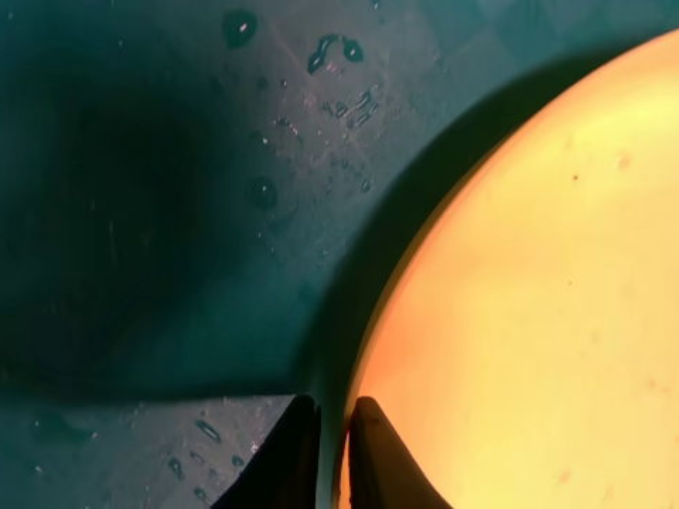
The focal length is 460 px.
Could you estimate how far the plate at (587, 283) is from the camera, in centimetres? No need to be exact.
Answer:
Approximately 12 centimetres.
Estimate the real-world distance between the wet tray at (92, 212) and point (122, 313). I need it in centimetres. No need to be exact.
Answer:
approx 2 centimetres
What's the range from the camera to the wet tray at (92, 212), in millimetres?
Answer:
About 86 millimetres from the camera.
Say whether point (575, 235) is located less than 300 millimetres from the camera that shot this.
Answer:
yes
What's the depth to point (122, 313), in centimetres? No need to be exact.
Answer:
9 centimetres from the camera.
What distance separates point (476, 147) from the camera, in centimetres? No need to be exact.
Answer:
Estimated at 10 centimetres.
